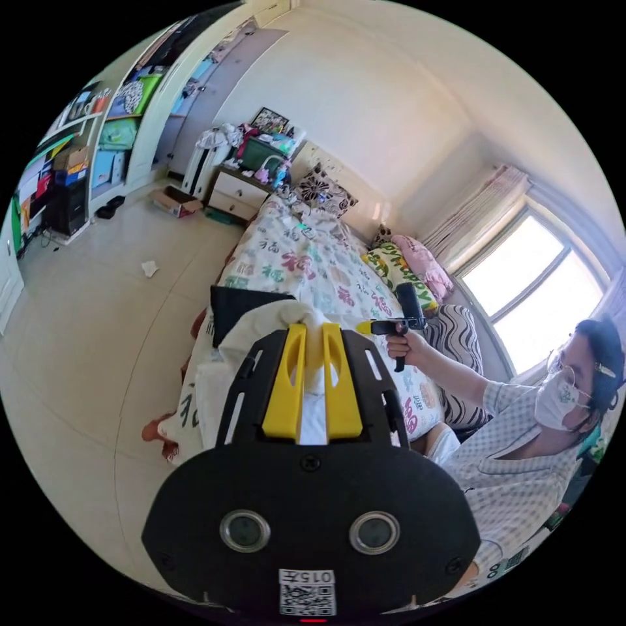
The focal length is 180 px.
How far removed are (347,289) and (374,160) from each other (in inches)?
87.09

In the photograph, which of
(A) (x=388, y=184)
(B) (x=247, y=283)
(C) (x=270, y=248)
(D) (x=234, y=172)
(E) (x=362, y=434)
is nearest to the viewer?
(E) (x=362, y=434)

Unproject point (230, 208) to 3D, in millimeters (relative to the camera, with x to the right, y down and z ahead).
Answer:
(-1100, -1406, 1941)

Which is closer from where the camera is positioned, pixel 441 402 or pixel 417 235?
pixel 441 402

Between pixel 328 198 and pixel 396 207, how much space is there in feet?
4.169

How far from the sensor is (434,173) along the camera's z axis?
1.914m

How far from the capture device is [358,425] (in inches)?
2.49

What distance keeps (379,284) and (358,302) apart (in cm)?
71.7

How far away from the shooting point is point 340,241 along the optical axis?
6.400 feet

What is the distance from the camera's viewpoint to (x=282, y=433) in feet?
0.200

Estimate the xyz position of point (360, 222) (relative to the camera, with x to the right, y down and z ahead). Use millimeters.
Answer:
(687, -1511, 2575)

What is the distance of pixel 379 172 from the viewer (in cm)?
209.3

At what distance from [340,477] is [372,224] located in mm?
3146

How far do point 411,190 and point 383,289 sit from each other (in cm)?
192.2

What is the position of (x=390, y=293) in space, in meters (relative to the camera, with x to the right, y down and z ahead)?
(0.833, -0.295, 1.951)

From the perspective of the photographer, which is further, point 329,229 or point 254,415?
point 329,229

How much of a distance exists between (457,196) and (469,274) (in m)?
1.340

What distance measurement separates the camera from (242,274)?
33.37 inches

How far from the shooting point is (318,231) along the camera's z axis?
1.755 m

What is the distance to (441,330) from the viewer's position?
1608 mm

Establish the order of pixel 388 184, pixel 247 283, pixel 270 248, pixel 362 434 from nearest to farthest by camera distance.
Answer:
pixel 362 434
pixel 247 283
pixel 270 248
pixel 388 184

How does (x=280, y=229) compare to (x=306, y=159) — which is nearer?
(x=280, y=229)

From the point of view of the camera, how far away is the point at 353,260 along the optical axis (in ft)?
5.995
